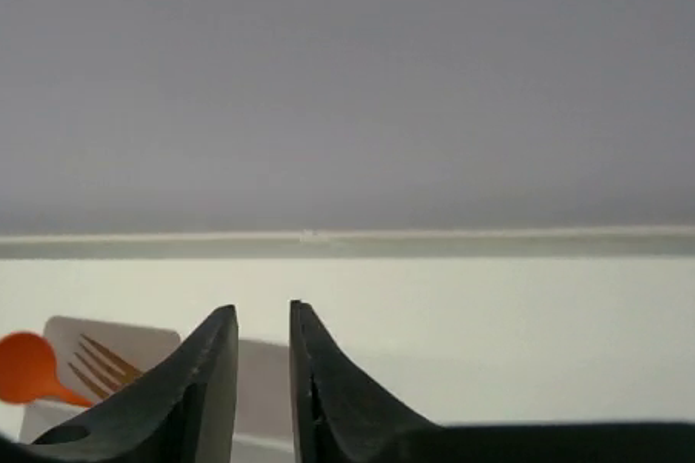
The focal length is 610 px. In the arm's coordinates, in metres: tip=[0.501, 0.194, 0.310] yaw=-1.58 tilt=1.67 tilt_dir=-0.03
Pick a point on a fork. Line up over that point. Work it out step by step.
Fork: at (105, 363)
Spot straight below the gripper: below the picture
Offset right in the picture: about -0.128 m
Offset up in the picture: about 0.110 m
Picture right, in the arm's axes = (cos(yaw), sin(yaw)) = (cos(-1.58), sin(-1.58)) = (-0.009, -1.000)
Picture up, in the arm's axes = (-sin(yaw), cos(yaw)) = (1.000, -0.009)
Move = offset right * picture right + offset up * picture up = -0.128 * (-0.009, -1.000) + 0.110 * (1.000, -0.009) = (0.111, 0.127) m
Target = tip + move = (0.501, 0.194) + (0.111, 0.127) = (0.612, 0.321) m
Distance to move = sqrt(0.111^2 + 0.127^2) = 0.169 m
Lined up before moving (within 0.02 m)? 0.169 >= 0.02, so no
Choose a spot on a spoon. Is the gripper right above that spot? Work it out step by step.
Spoon: at (20, 366)
Spot straight below the gripper: below the picture
Offset right in the picture: about -0.172 m
Offset up in the picture: about 0.103 m
Picture right, in the arm's axes = (cos(yaw), sin(yaw)) = (cos(-1.58), sin(-1.58)) = (-0.009, -1.000)
Picture up, in the arm's axes = (-sin(yaw), cos(yaw)) = (1.000, -0.009)
Move = offset right * picture right + offset up * picture up = -0.172 * (-0.009, -1.000) + 0.103 * (1.000, -0.009) = (0.105, 0.171) m
Target = tip + move = (0.501, 0.194) + (0.105, 0.171) = (0.606, 0.365) m
Distance to move = sqrt(0.105^2 + 0.171^2) = 0.201 m
Lined up (within 0.02 m)? 0.201 >= 0.02, so no
